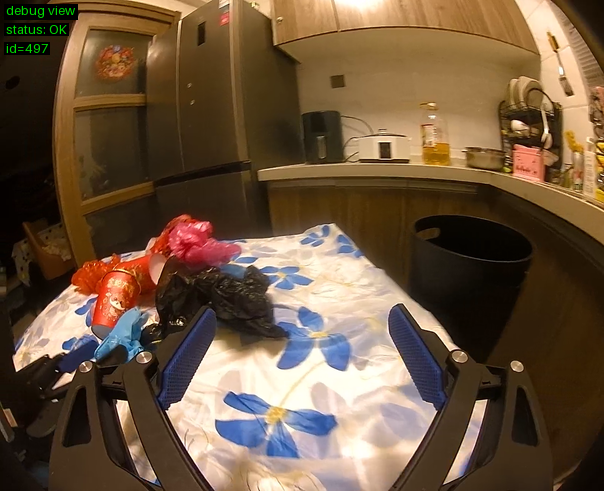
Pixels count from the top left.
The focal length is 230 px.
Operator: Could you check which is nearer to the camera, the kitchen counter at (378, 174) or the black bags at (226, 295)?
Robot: the black bags
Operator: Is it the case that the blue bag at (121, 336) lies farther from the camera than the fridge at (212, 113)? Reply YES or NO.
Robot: NO
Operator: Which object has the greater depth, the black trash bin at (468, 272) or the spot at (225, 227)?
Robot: the spot at (225, 227)
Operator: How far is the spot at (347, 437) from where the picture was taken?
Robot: 0.135 metres
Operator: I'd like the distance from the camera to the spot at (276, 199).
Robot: 1.054 metres
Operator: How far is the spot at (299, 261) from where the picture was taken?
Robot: 0.470 metres
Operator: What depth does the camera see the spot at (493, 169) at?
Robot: 0.842 metres
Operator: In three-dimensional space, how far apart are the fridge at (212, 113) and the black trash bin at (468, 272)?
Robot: 1.066 metres
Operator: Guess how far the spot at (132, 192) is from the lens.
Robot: 1.109 metres
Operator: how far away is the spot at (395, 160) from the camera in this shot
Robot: 1.004 metres
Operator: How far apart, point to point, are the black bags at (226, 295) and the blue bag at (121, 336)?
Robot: 0.129 metres
